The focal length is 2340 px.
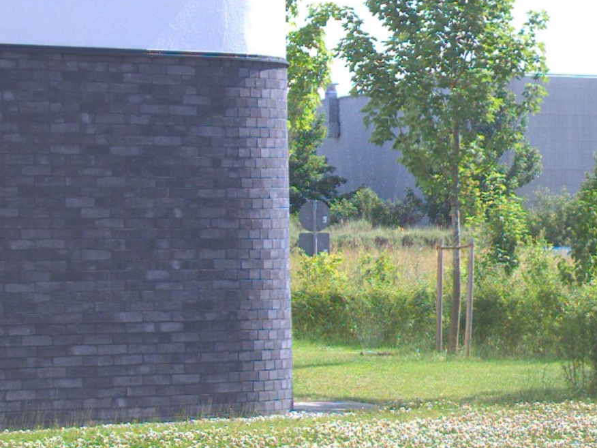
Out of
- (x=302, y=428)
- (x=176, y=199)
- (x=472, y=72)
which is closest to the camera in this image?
(x=302, y=428)

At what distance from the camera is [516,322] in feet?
98.3

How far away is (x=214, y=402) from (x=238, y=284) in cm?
95

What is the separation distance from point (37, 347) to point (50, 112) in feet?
5.80

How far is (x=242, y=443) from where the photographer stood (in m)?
15.5

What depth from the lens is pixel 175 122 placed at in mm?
18298

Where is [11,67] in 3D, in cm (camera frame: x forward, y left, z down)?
(1766, 215, -116)

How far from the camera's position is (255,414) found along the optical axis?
18.4 meters

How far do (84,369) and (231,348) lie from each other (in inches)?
49.6

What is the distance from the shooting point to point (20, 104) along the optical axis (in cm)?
1769

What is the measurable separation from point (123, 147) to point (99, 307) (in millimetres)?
1233

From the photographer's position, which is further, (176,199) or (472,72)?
(472,72)

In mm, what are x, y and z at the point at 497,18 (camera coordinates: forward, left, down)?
(27945, -2388, -2438)

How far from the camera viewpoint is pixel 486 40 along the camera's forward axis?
27.7 m

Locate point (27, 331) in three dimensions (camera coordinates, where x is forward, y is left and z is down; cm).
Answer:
(1768, 204, 81)

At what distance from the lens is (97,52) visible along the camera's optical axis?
59.1ft

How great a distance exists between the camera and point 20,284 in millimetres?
17652

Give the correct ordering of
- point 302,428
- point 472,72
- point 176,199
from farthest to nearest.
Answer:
point 472,72 → point 176,199 → point 302,428

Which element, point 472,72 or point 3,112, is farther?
point 472,72

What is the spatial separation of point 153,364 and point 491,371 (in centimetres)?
689

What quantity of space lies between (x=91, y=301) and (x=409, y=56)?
437 inches

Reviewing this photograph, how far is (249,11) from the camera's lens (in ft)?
61.2

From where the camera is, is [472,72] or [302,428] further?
[472,72]
